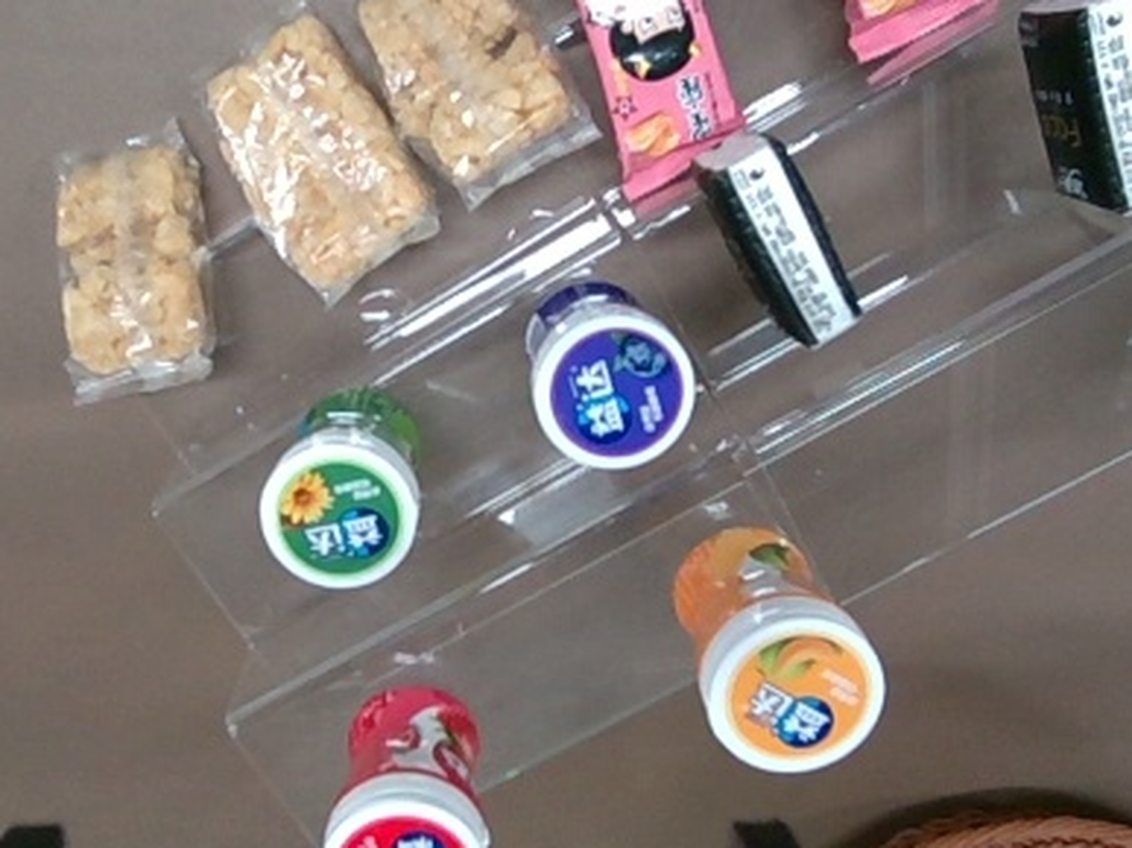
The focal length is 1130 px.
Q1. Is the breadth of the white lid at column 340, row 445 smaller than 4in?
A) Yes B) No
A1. A) Yes

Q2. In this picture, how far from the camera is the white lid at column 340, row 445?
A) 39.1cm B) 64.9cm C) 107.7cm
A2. A) 39.1cm

